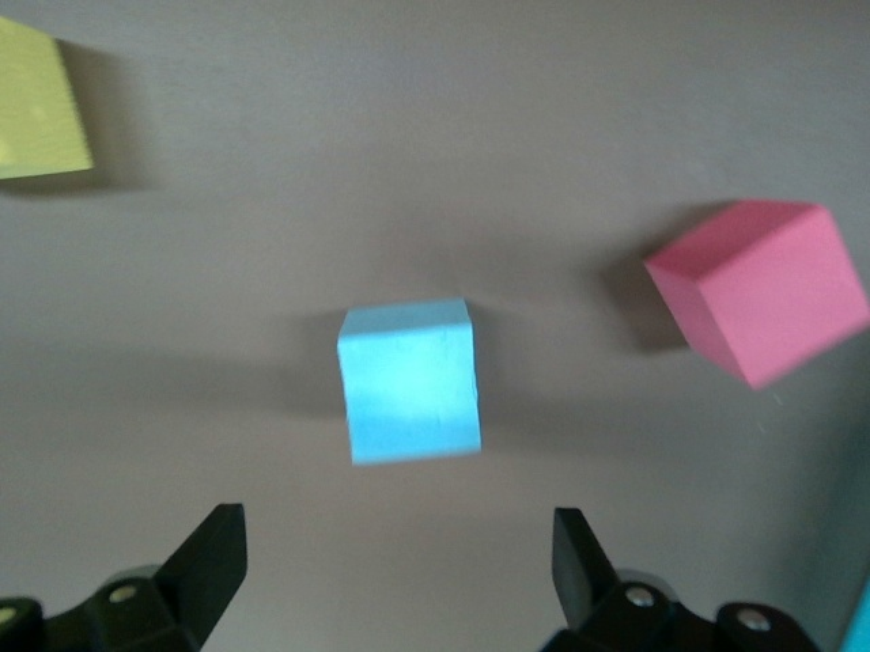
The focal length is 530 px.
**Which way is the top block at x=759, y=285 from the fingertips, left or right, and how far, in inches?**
right 5.9 inches

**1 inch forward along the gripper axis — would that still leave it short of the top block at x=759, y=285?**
yes

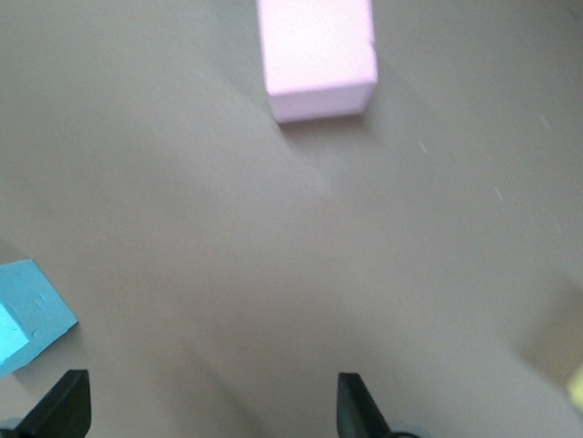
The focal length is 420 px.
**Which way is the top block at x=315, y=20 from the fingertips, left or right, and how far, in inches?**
right 2.0 inches

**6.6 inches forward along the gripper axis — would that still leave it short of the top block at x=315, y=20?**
no

